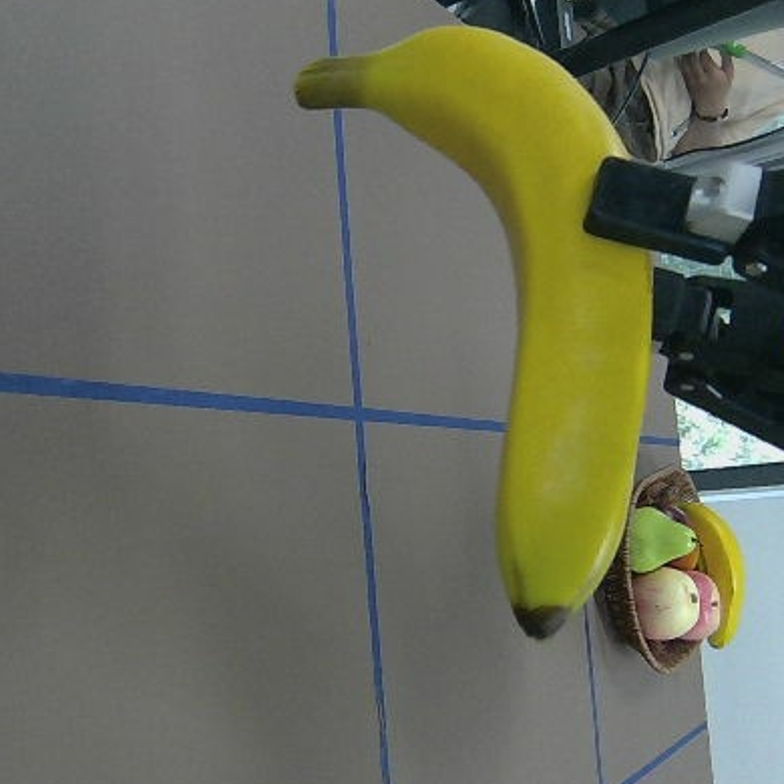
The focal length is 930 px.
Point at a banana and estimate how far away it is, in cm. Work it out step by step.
Pixel: (489, 101)
Edge pixels: (421, 32), (626, 517)
Apparent size = √((626 − 421)² + (517 − 32)²) = 527 px
Physical size ≈ 18.2 cm
Distance from the camera = focal length × physical size ÷ apparent size = 930 × 18.2 ÷ 527 = 32.1 cm
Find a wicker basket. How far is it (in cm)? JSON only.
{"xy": [668, 489], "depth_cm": 116.8}
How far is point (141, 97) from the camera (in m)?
0.558
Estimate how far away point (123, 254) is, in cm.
53.4
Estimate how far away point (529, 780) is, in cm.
87.3
